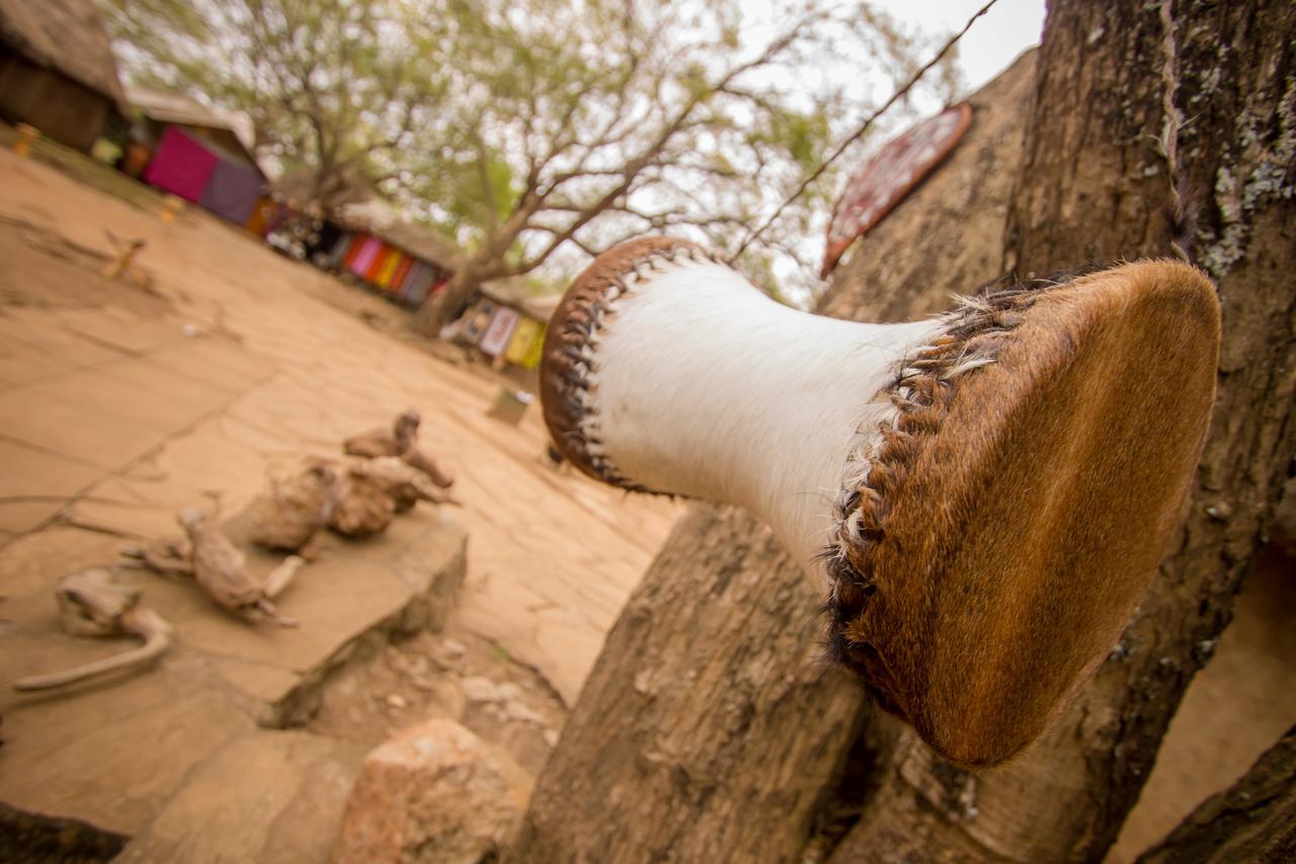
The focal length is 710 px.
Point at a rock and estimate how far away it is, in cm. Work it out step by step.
Pixel: (430, 798)
Opposite edges: (342, 827), (523, 772)
Apparent size = √((523 - 342)² + (827 - 772)²) = 189 px
Physical size ≈ 26.9 cm
Distance = focal length × physical size / apparent size = 710 × 26.9 / 189 = 101.1 cm
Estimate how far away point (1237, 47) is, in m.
0.571
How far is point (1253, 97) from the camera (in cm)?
56.9
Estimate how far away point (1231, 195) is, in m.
0.597
